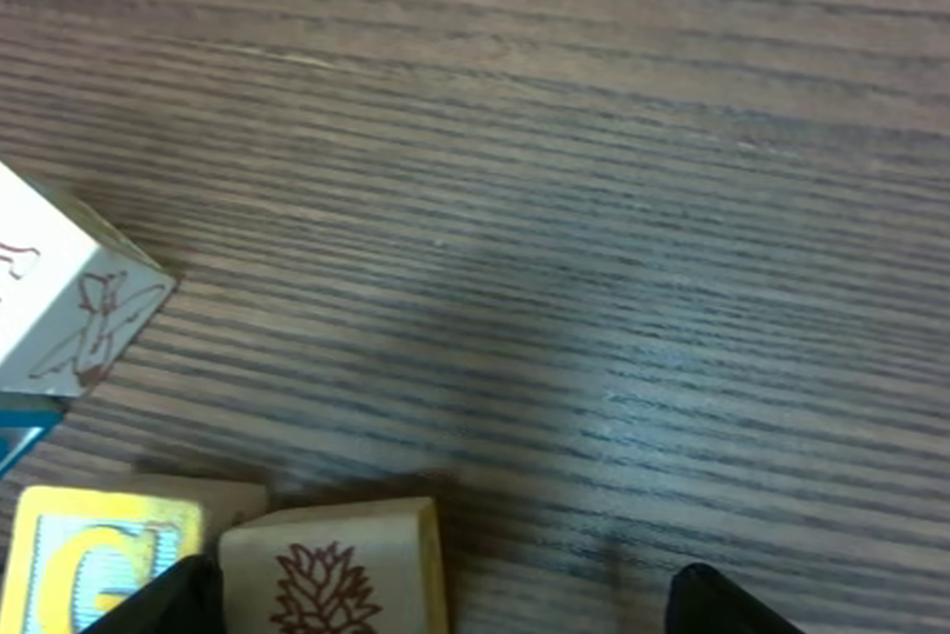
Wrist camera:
Stitching this image onto the right end of a panorama, would the yellow-faced cube at pixel <100, 540> sit nearer the stitch line than the far edge? -> yes
Relative to the yellow-faced cube at pixel <100, 540>, does the gripper go away from or toward it when sliding slightly left in the camera's view? -> toward
From the camera's perspective, if the gripper moves sideways to knock the small cube at pixel <26, 293> aside, is the gripper side closest to the small cube at pixel <26, 293> its right or left? -> left
